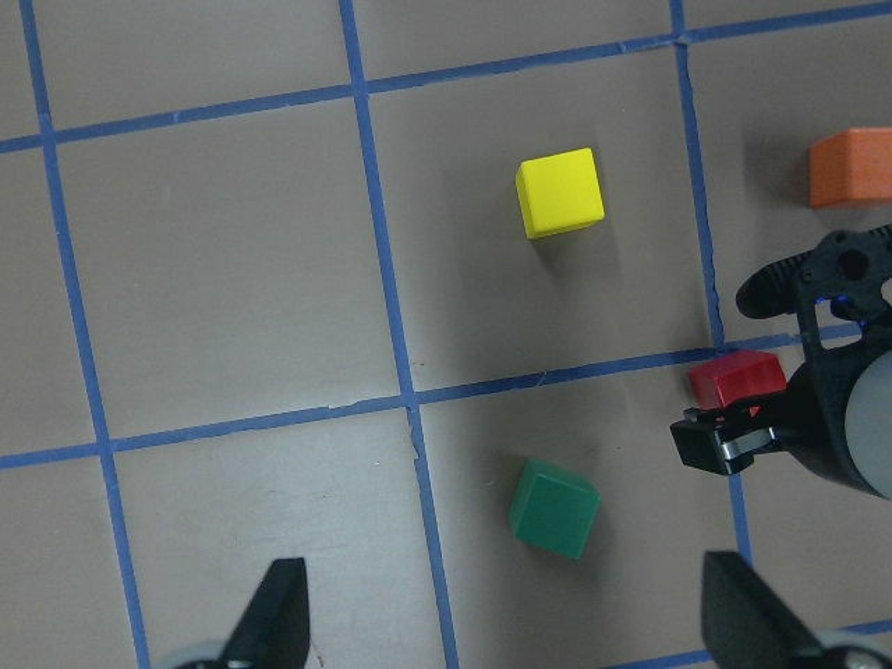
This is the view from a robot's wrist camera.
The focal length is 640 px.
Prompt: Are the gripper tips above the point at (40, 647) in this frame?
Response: Yes.

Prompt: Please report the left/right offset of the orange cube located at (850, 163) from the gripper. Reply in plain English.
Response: Measured sideways from the fingers, the position of the orange cube located at (850, 163) is 26.4 cm to the right.

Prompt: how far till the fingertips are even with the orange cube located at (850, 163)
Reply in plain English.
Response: In the pointing direction, the distance still to close between the jaws and the orange cube located at (850, 163) is 29.9 cm.

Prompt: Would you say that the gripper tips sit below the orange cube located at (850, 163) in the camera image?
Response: Yes.

